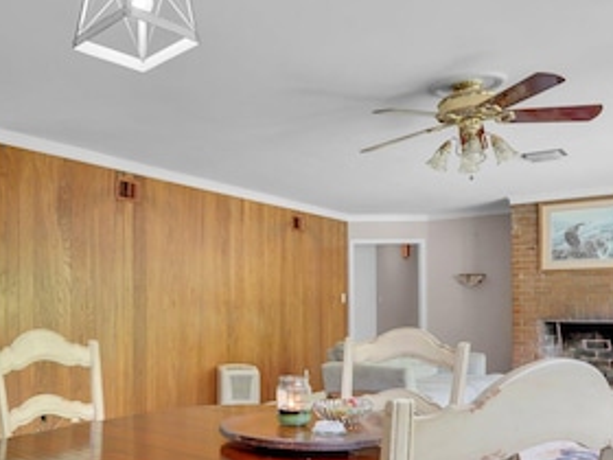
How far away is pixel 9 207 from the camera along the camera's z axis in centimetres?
398

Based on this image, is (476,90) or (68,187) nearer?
(476,90)

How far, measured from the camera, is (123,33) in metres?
2.75

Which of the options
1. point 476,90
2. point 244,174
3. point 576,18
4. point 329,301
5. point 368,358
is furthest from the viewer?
point 329,301

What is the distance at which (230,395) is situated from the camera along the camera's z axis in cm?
571

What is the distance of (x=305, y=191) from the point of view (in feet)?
22.1

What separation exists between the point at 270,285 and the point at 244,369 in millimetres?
1161

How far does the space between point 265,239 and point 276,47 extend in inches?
150

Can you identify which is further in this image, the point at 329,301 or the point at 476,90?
the point at 329,301

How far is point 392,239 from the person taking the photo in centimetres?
859

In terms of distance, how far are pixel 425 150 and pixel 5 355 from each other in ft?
12.8

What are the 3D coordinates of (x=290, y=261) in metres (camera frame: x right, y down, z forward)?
(-0.21, 0.36, 7.18)

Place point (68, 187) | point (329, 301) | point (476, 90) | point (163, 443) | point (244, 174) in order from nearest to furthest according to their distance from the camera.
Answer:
point (163, 443) < point (476, 90) < point (68, 187) < point (244, 174) < point (329, 301)

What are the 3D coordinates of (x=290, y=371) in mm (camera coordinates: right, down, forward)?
(-199, 1542, 7065)

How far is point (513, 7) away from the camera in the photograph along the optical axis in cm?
293

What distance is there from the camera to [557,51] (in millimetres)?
3458

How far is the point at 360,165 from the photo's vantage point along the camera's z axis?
5653 mm

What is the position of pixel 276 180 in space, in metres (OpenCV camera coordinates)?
(-0.31, -0.44, 6.12)

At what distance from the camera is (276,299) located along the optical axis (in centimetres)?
690

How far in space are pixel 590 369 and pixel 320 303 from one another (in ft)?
22.2

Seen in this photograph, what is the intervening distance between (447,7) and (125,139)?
2.36 m

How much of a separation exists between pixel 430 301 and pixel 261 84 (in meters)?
5.65
